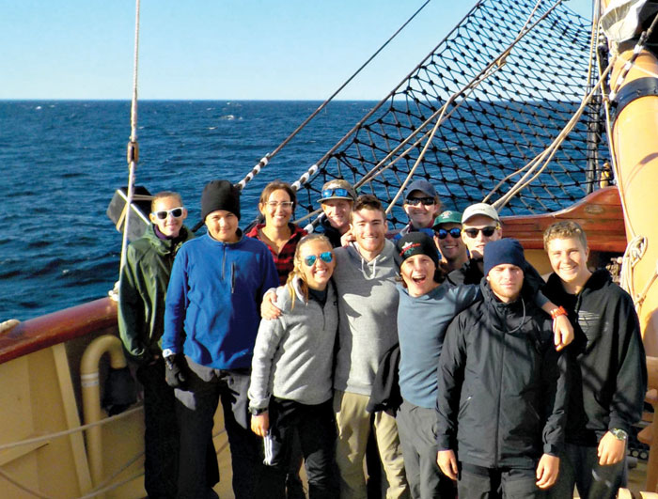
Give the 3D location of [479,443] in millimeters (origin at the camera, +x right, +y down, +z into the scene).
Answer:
(475, 609, 2154)

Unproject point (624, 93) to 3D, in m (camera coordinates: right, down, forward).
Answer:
(1.64, -0.87, 3.80)

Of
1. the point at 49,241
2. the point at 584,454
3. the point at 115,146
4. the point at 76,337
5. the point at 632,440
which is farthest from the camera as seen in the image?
the point at 115,146

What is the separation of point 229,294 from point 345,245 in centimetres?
50

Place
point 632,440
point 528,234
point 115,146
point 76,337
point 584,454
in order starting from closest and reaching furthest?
point 584,454 → point 76,337 → point 632,440 → point 528,234 → point 115,146

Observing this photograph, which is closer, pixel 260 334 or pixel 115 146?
pixel 260 334

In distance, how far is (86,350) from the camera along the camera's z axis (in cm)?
296

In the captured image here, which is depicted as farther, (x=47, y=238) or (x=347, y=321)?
(x=47, y=238)

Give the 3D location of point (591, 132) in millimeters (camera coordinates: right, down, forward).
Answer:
(2678, -1198, 6980)

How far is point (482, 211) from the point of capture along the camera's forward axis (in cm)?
250

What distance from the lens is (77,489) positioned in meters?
3.05

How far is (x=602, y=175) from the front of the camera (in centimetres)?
661

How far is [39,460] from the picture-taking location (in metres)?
2.90

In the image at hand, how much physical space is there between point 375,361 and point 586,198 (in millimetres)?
2656

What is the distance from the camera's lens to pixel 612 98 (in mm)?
3811

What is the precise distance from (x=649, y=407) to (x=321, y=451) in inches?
64.1

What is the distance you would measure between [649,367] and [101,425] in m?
2.26

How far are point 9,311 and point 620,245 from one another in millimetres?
9296

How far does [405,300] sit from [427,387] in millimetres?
307

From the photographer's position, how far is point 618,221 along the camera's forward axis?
436 cm

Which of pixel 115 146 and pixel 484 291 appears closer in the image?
pixel 484 291

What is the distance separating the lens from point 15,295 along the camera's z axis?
1151 cm

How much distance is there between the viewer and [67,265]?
13266mm
